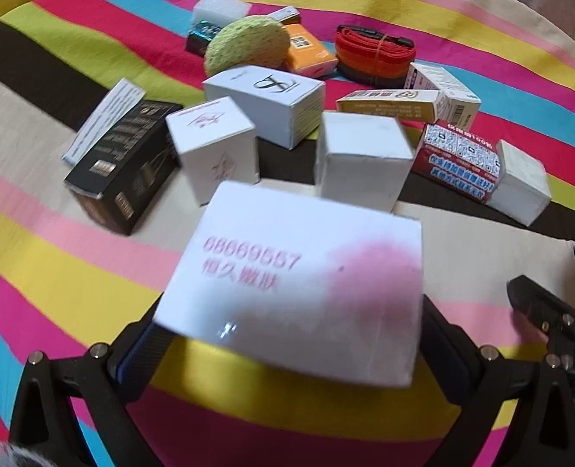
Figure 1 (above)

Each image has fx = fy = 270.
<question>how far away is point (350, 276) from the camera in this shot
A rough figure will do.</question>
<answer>Roughly 9cm.</answer>
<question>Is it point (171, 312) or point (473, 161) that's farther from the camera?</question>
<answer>Point (473, 161).</answer>
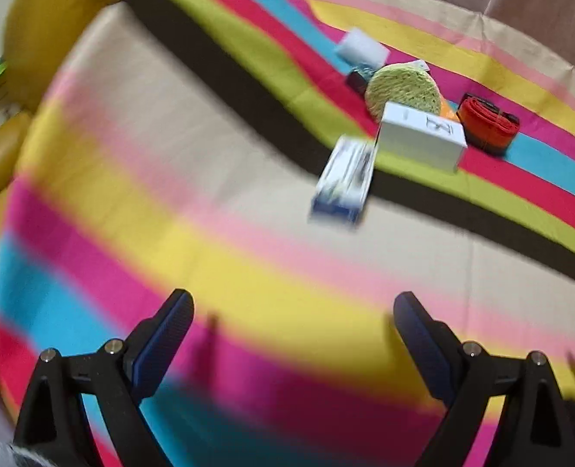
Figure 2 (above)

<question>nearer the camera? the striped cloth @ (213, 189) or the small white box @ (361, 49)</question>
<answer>The striped cloth.</answer>
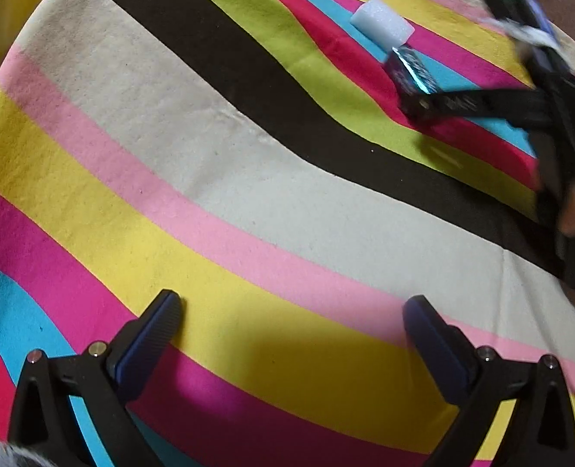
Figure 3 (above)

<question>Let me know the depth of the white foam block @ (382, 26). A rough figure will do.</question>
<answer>Roughly 19cm.</answer>
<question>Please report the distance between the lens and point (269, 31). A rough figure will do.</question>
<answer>Roughly 14cm.</answer>
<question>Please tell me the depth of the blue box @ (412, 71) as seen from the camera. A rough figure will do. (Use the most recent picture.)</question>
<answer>Roughly 17cm.</answer>
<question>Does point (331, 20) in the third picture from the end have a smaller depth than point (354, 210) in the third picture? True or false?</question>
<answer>False.</answer>
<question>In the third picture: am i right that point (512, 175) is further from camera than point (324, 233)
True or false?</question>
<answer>True.</answer>
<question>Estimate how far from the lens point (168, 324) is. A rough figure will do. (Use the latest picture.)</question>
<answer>Roughly 10cm.</answer>
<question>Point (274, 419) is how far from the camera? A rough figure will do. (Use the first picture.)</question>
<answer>Roughly 10cm.</answer>
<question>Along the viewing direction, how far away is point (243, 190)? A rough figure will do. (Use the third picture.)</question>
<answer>Roughly 14cm.</answer>
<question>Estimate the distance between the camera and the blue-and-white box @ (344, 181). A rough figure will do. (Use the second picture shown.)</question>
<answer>Roughly 19cm.</answer>
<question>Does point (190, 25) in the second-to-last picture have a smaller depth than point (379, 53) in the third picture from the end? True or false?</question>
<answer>True.</answer>
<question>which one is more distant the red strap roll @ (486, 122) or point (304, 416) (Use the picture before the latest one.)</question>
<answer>The red strap roll @ (486, 122).</answer>
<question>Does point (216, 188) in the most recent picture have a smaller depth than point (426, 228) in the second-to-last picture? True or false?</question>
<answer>True.</answer>
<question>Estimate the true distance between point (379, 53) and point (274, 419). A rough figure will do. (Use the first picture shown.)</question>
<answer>Roughly 29cm.</answer>
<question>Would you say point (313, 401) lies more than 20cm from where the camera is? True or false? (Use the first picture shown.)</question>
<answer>False.</answer>
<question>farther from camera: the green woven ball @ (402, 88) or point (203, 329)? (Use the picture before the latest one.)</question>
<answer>The green woven ball @ (402, 88).</answer>
